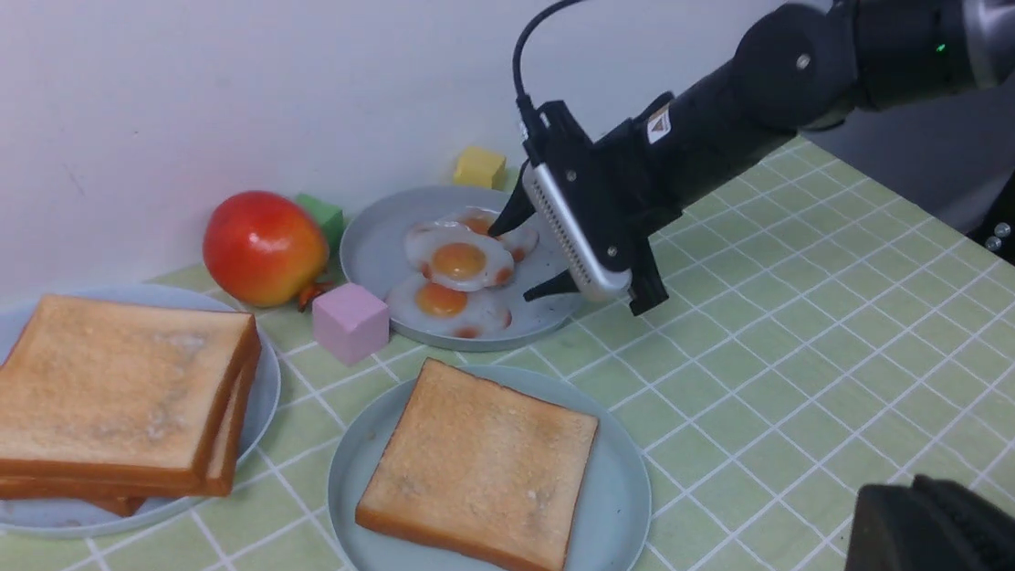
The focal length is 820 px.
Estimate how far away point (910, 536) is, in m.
0.096
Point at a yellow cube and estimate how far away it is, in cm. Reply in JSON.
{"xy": [480, 170], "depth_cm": 74.2}
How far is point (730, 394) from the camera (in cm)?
64.3
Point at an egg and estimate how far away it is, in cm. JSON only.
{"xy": [444, 311], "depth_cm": 62.3}
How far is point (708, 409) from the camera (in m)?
0.625
